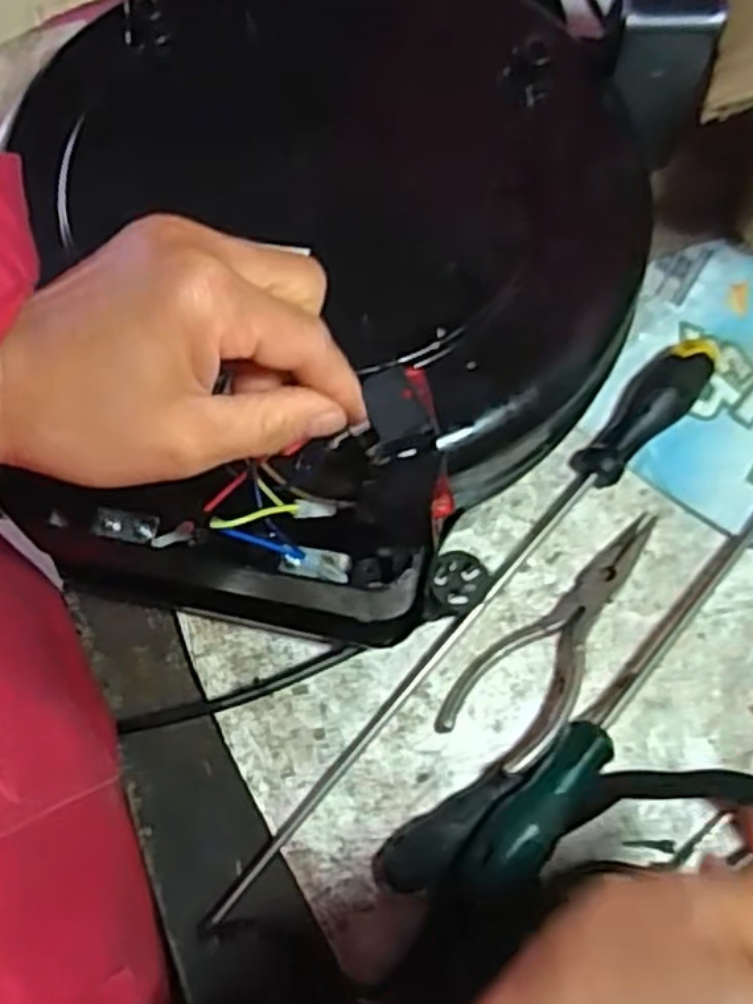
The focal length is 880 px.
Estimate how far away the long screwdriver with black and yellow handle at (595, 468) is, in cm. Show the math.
Edges: (716, 357), (203, 923)
True size across the view ≈ 38.7 cm
Apparent size = √((716 − 203)² + (923 − 357)²) = 764 px
Depth = focal length × true size ÷ apparent size = 880 × 38.7 ÷ 764 = 44.6 cm
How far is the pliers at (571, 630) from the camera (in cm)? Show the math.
Edges: (657, 517), (373, 875)
True size across the view ≈ 22.5 cm
Apparent size = √((657 − 373)² + (875 − 517)²) = 457 px
Depth = focal length × true size ÷ apparent size = 880 × 22.5 ÷ 457 = 43.3 cm
